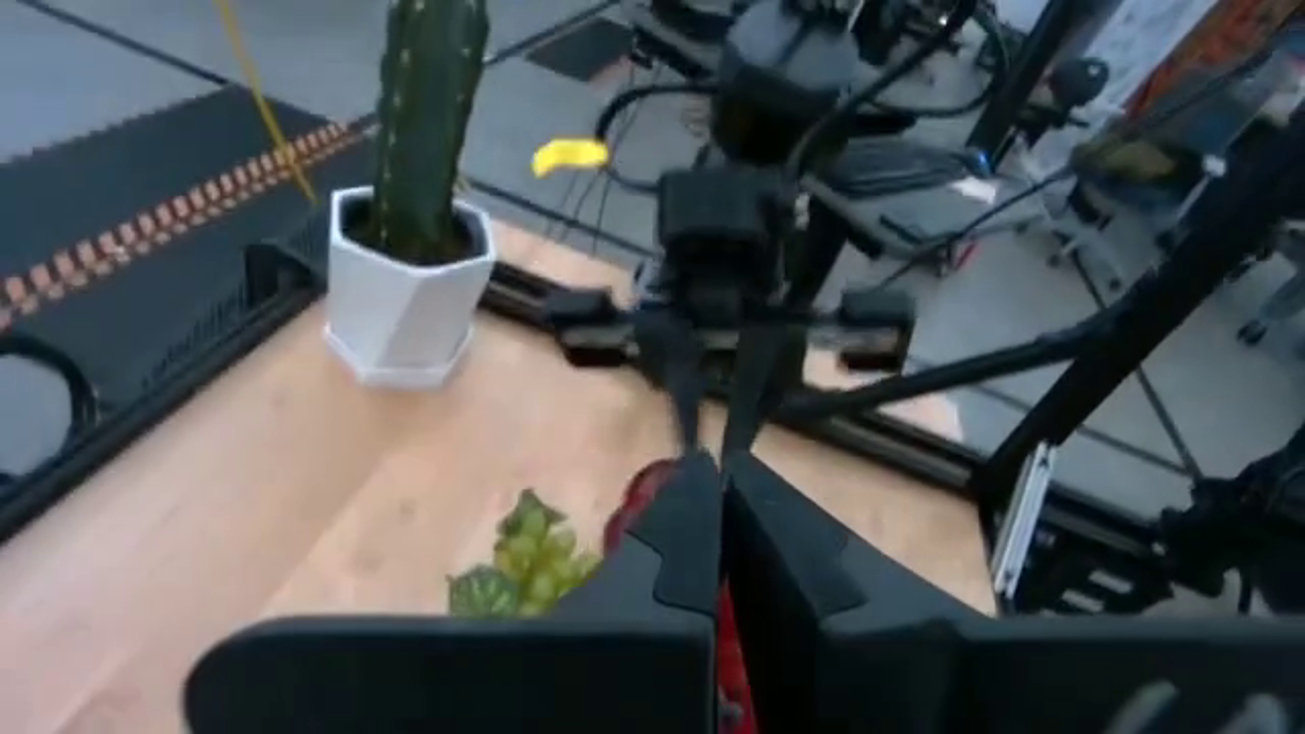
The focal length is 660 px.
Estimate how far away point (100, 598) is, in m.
0.403
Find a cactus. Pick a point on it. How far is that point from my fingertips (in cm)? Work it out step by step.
Where the fingertips would meet: pixel (718, 488), depth ≈ 11.0 cm
Cactus: pixel (429, 141), depth ≈ 47.9 cm
Ahead = object depth − fingertip depth = 47.9 − 11.0 = 36.9 cm
Right of the fingertips ≈ -17.6 cm
Down from the fingertips ≈ -18.8 cm
Straight-line distance = √(ahead² + right² + down²) = √(36.9² + (-17.6)² + (-18.8)²) = 45.0 cm
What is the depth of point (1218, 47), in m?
3.604
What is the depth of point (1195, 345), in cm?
348.9
